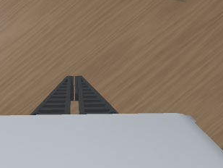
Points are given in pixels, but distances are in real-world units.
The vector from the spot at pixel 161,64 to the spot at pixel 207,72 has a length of 5.0 centimetres.
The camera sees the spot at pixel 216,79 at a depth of 26.1 centimetres.
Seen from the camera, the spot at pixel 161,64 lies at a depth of 26.3 centimetres.
